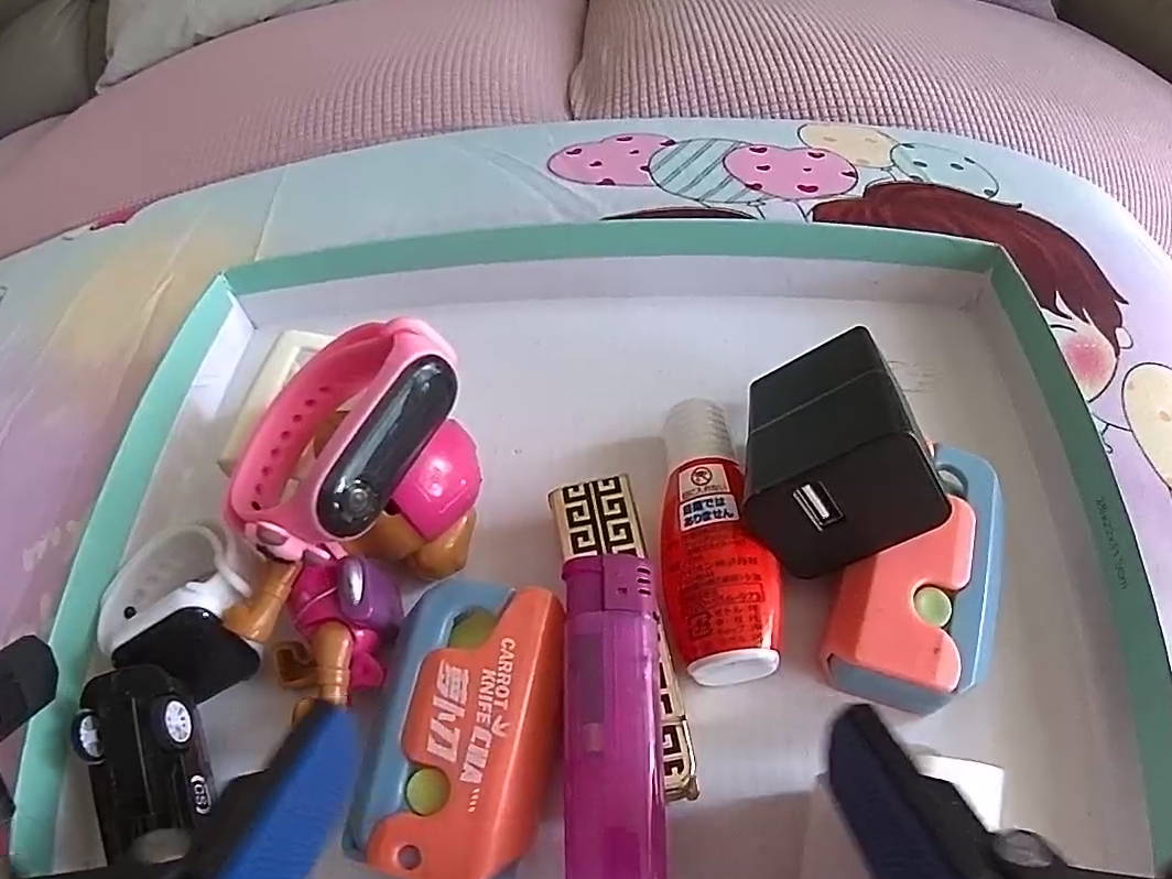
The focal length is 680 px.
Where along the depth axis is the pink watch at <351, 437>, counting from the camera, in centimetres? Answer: 13.3 centimetres.
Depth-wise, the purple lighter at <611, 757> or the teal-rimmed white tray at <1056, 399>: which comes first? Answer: Looks like the purple lighter.
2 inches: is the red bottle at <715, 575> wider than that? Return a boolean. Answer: False
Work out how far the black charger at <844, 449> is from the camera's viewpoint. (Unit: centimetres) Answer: Estimated at 13.4 centimetres.
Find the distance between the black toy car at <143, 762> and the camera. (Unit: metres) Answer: Somewhere near 0.127 metres.
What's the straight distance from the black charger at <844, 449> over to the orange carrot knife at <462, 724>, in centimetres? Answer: approx 9.8 centimetres
